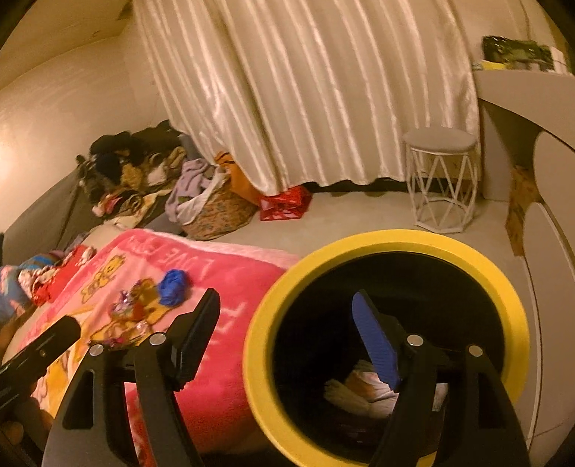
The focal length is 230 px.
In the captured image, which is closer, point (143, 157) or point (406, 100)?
point (406, 100)

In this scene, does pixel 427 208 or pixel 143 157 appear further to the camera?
pixel 143 157

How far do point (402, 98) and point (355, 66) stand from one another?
0.945 ft

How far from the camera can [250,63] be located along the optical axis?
108.5 centimetres

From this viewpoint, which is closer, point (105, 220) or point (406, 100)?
point (406, 100)

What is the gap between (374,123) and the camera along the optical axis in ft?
3.474

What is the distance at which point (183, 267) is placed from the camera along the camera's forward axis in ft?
1.303

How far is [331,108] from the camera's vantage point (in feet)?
3.610

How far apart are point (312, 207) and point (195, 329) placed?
1.443 metres

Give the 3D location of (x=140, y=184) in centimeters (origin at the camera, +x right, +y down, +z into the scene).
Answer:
(-113.8, -38.3, 148.2)

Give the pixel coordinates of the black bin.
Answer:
(504,289)

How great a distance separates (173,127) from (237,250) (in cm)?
182.9

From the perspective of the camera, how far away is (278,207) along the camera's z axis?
1543 millimetres

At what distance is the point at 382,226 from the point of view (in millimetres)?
1112

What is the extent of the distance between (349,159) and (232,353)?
124.4cm

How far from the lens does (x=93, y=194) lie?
1.254 m

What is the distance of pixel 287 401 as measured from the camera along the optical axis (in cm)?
15.9

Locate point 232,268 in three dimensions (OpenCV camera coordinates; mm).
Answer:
(-86, 55, 348)
